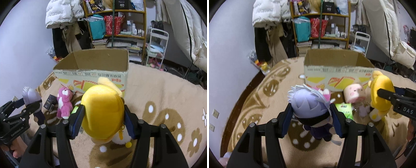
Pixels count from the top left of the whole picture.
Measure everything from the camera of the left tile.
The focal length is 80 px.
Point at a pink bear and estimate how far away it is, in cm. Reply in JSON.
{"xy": [64, 102], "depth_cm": 23.2}
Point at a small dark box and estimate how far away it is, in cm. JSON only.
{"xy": [49, 102], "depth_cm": 25.7}
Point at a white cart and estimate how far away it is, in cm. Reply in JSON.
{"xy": [158, 42], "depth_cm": 71.9}
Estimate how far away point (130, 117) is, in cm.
8.3
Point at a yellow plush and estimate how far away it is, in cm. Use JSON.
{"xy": [102, 112], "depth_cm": 10.1}
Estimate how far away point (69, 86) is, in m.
0.283
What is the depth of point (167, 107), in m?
0.207
